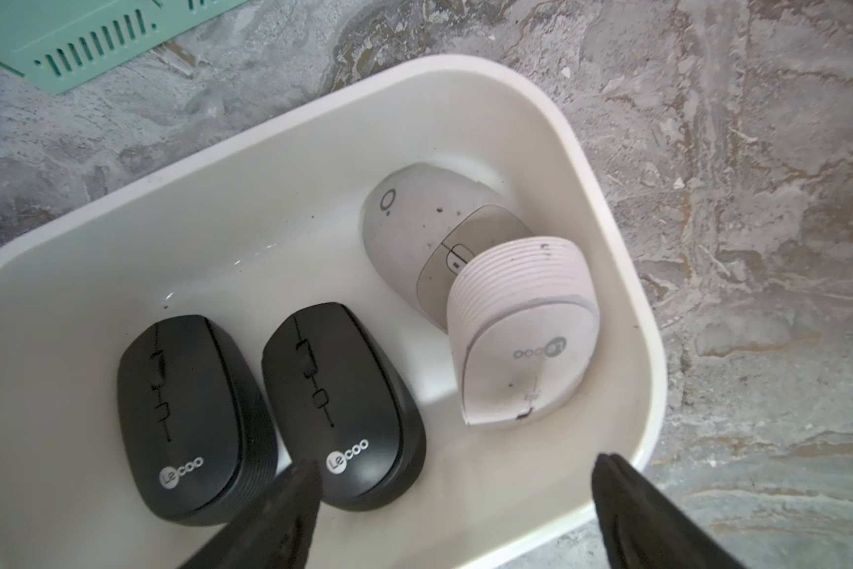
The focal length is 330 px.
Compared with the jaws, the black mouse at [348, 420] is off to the left.
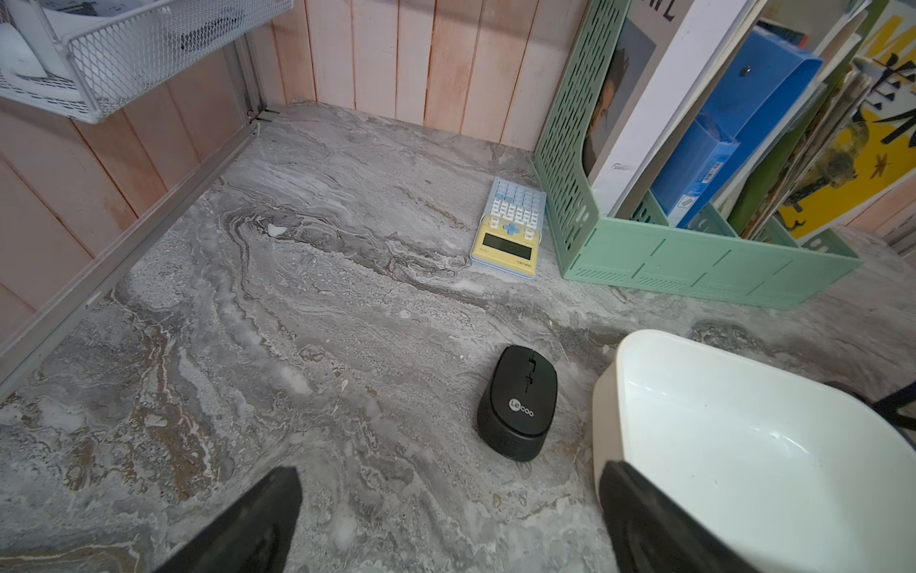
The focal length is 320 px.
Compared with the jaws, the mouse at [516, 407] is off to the right.
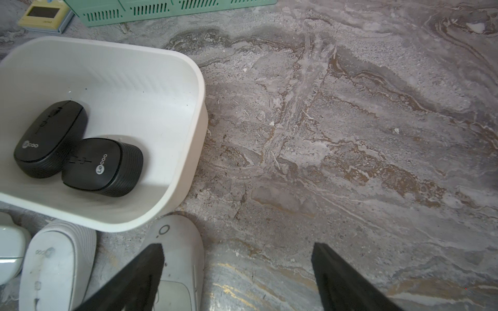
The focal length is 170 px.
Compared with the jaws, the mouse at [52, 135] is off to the left.
